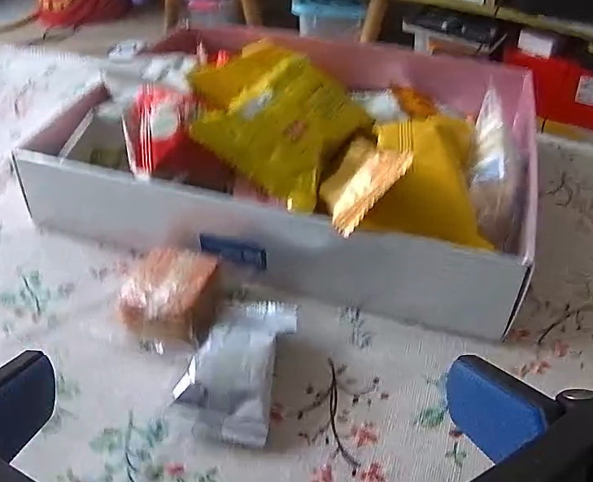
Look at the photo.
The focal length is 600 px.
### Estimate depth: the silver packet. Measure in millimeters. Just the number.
216

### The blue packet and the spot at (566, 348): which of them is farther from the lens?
Can't see any blue packet.

